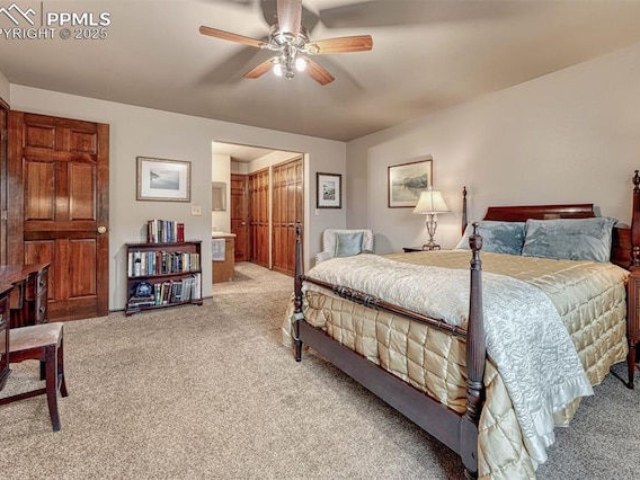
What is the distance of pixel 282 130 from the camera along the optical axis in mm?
5076

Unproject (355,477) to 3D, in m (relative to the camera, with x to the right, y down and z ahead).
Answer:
(0.16, 1.02, 1.41)

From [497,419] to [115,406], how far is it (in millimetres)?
2064

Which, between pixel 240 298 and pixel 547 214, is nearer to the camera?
pixel 547 214

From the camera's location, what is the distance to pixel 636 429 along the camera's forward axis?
1684 mm

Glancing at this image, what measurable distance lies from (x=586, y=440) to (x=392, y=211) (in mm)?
3669

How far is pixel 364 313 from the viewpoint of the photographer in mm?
1928

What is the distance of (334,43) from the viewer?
2074mm

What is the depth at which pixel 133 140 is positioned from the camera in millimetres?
4124

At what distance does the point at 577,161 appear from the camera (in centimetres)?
290

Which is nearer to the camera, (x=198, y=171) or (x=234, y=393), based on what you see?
(x=234, y=393)

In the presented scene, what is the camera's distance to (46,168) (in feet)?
11.6

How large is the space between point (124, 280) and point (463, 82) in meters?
4.44

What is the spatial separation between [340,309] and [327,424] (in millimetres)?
668

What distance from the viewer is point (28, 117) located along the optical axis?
3.40 m

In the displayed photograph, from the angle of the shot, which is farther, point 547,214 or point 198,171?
point 198,171

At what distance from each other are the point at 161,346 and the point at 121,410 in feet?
3.31

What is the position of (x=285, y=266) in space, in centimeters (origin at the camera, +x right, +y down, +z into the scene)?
(-67, 52, 649)

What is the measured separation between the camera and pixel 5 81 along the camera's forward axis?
3.34 metres

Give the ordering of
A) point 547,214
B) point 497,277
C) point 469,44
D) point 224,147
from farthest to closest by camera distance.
point 224,147
point 547,214
point 469,44
point 497,277

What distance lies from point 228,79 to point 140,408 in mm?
2891

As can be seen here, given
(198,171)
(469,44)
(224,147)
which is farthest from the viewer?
(224,147)

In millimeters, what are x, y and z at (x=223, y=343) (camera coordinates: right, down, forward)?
(-866, 932, 2993)
